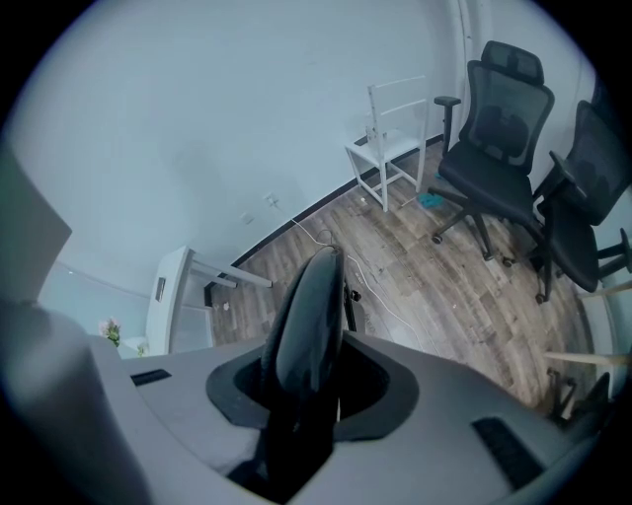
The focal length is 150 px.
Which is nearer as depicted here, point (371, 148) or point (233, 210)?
point (371, 148)

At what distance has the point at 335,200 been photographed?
4.402ft

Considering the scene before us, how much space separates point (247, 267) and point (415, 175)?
1.879 meters

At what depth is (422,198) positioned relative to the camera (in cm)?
98.5

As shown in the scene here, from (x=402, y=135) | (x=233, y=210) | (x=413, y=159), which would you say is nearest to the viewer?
(x=402, y=135)

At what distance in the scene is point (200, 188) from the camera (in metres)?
0.808

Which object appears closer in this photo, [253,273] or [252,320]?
[252,320]

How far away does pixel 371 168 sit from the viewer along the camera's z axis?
1.199 meters

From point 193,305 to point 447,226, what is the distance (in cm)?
242.4

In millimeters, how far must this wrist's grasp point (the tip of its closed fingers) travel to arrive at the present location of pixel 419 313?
969

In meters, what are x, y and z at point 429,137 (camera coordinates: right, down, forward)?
(1.155, -1.225, 1.057)

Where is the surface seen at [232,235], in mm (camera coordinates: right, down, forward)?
(-746, -197, 1226)

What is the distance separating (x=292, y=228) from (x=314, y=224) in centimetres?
23.2

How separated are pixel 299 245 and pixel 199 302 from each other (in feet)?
4.469

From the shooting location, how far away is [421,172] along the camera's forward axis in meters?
0.868

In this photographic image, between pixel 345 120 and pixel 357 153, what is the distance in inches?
10.23

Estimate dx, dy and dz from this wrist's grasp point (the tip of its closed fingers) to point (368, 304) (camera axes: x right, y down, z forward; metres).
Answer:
(0.352, 0.256, 0.816)

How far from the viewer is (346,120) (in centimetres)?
80.6

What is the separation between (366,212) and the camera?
3.826ft

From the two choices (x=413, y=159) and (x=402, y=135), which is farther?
(x=413, y=159)

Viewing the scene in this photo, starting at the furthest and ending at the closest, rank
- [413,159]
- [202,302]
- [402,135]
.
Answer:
[202,302], [413,159], [402,135]

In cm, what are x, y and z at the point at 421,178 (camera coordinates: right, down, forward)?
(79.5, -60.0, 91.3)

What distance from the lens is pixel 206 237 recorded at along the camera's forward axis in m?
1.118

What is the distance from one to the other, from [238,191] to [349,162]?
2.947 feet

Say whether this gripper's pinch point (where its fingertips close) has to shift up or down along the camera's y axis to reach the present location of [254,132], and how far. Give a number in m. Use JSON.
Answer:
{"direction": "up", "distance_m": 0.791}

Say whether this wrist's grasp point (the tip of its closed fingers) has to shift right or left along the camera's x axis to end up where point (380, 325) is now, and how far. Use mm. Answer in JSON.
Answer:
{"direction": "right", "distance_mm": 412}

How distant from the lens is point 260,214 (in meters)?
1.183
